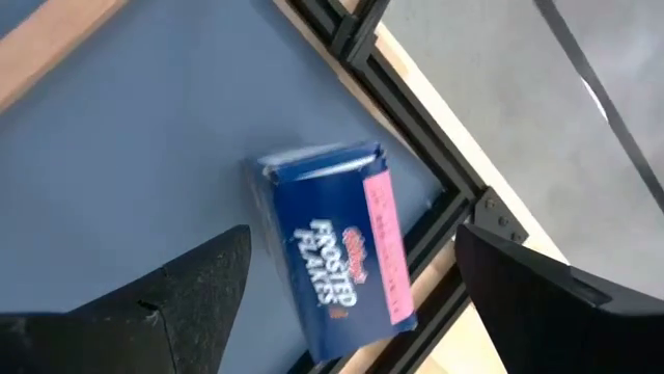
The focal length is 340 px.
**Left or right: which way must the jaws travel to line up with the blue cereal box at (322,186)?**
left

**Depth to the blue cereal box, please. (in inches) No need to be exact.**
around 4 in

